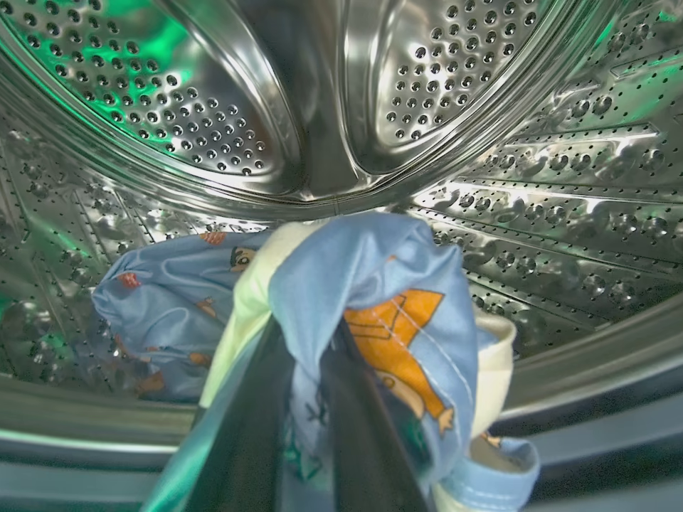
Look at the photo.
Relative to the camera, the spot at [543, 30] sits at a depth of 10.5 in.
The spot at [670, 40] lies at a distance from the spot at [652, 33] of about 0.6 in.
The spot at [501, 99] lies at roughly 11.8 in from the camera.
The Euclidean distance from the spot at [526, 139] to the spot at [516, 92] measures 1.7 in.
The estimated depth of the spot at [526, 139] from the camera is 11.1 in.
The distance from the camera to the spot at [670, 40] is 8.2 in.
